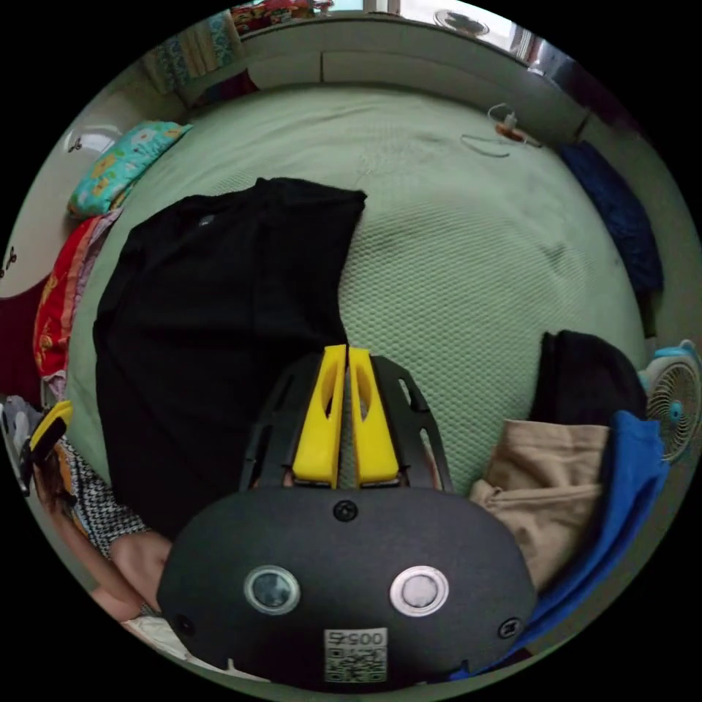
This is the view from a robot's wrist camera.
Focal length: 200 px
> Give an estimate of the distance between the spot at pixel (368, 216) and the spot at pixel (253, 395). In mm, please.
274 mm
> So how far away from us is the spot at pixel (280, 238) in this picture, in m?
0.226 m
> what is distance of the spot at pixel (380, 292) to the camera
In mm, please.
229 mm
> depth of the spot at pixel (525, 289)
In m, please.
0.228 m
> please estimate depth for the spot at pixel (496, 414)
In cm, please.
20.2 cm
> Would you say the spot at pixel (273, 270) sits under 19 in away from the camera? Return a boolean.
true
